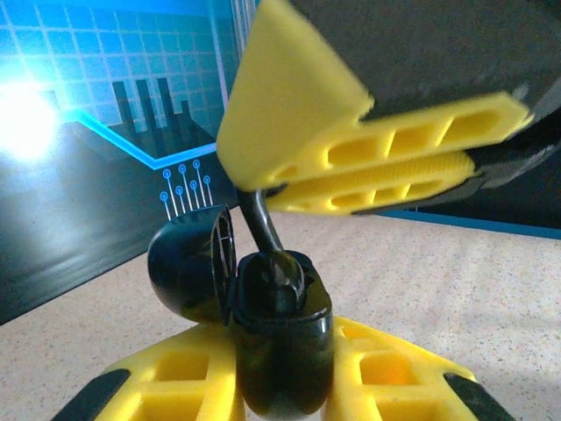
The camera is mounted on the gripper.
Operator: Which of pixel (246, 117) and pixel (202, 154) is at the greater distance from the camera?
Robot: pixel (202, 154)
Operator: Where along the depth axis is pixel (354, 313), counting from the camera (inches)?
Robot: 15.7
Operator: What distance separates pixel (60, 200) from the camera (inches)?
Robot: 19.9
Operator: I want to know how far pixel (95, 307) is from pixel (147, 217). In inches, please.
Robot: 7.7
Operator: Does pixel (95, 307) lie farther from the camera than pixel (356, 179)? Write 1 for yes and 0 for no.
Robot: 1
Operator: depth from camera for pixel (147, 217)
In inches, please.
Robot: 24.6
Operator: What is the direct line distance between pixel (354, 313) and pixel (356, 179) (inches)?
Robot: 13.5
